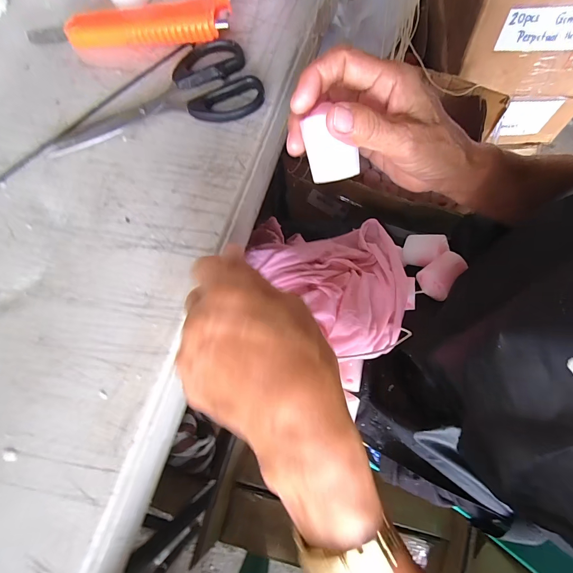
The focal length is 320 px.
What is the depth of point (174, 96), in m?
0.252
